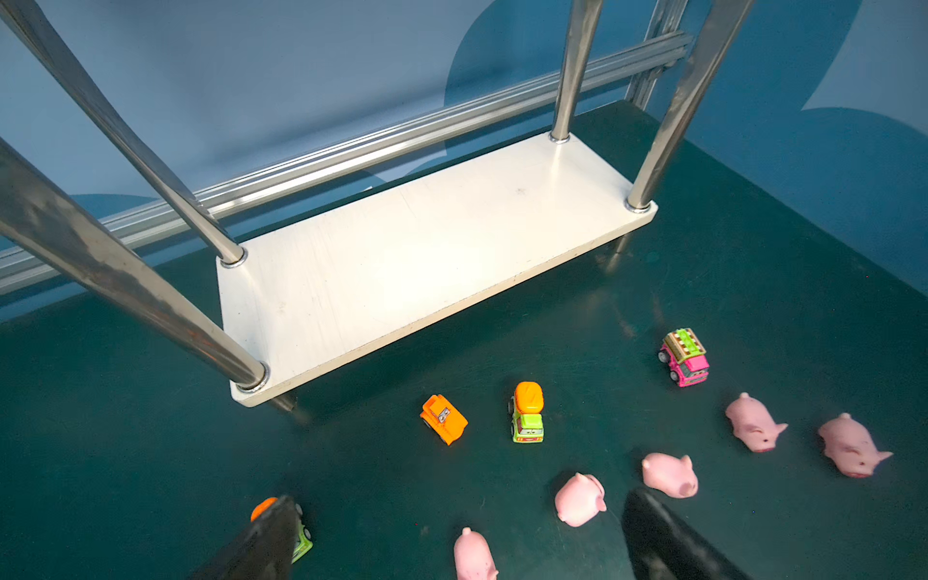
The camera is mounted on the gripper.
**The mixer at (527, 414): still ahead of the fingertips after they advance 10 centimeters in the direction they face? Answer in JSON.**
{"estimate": true}

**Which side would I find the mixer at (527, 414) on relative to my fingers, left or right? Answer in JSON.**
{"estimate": "right"}

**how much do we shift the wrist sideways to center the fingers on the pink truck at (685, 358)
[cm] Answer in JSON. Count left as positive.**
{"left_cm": -23.4}

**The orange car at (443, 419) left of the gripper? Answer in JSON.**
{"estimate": true}

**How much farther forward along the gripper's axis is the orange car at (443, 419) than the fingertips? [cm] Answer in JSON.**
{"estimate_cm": 17.7}

